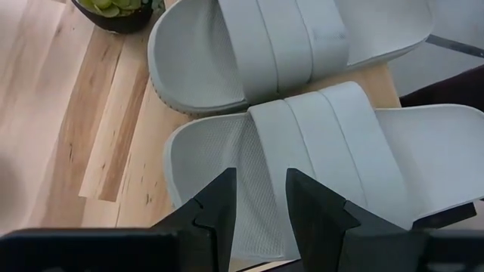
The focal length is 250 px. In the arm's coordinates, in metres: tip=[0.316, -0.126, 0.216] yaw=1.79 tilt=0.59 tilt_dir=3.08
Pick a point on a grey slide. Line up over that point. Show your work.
Grey slide: at (380, 149)
Where the gripper would land: (246, 184)
Gap right in the picture: about 0.067 m
Gap up in the picture: about 0.018 m
Picture right, in the arm's axes = (cos(yaw), sin(yaw)) = (cos(1.79), sin(1.79)) = (-0.217, 0.976)
Picture up, in the arm's axes = (-sin(yaw), cos(yaw)) = (-0.976, -0.217)
Move = gap right * picture right + gap up * picture up = 0.067 * (-0.217, 0.976) + 0.018 * (-0.976, -0.217) = (-0.032, 0.061) m
Target = tip + move = (0.316, -0.126) + (-0.032, 0.061) = (0.284, -0.065) m
Length of the move = sqrt((-0.032)^2 + 0.061^2) = 0.069 m
Lined up already (within 0.02 m)? 0.069 >= 0.02, so no
